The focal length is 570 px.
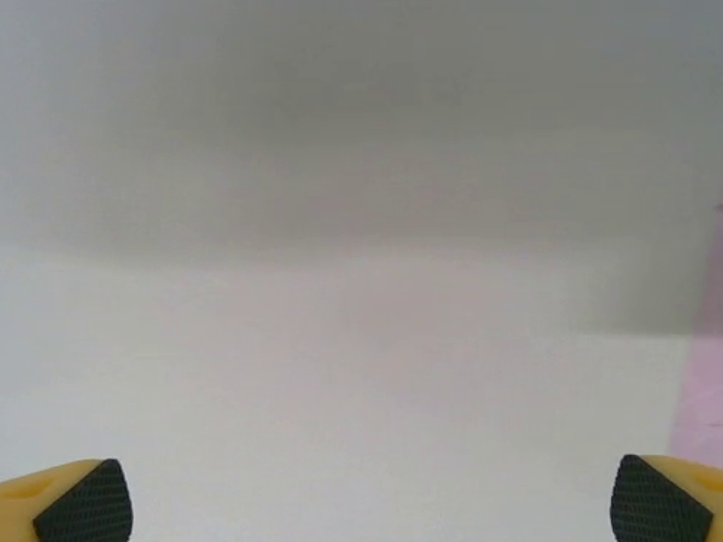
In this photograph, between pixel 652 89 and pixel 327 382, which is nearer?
pixel 652 89

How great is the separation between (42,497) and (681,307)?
0.113 metres

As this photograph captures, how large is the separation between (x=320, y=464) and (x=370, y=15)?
0.103 m

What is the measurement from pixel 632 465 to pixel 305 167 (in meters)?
0.076

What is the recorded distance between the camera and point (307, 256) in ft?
0.392

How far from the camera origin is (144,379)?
141 mm

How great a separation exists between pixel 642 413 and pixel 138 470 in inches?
5.02

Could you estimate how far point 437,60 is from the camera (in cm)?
10.0

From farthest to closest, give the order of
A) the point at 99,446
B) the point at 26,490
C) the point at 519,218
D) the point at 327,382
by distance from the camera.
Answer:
the point at 99,446 → the point at 327,382 → the point at 519,218 → the point at 26,490

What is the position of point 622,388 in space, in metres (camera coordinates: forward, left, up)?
(0.120, -0.055, -0.025)

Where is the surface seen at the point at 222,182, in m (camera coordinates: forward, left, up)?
(0.116, 0.028, 0.018)

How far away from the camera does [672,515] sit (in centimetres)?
7.6

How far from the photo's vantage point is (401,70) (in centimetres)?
10.1

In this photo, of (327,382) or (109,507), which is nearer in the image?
(109,507)

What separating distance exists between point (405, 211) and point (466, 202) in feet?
0.039

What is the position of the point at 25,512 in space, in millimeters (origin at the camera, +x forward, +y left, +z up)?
(71, 42, -30)

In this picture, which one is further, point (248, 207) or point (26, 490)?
point (248, 207)

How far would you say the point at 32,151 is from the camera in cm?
12.0

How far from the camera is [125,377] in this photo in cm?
14.2

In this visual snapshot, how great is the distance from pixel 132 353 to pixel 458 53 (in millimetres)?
101

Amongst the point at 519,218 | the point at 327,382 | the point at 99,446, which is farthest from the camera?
the point at 99,446

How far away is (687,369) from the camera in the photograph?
0.379 ft

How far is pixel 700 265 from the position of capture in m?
0.106
